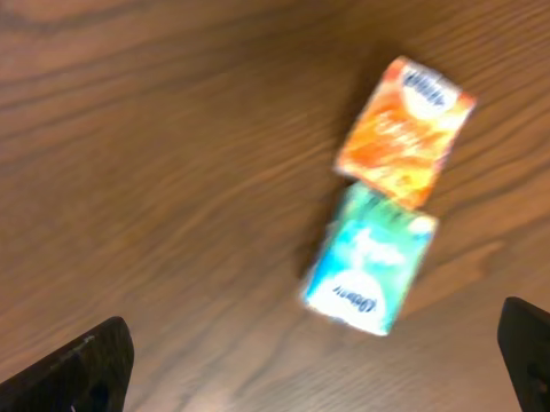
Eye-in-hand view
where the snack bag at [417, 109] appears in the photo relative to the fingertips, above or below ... above
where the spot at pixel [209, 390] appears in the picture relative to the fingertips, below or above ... below
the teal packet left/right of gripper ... right
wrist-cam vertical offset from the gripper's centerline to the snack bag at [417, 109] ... up 33 millimetres
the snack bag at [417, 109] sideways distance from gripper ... right 63 millimetres
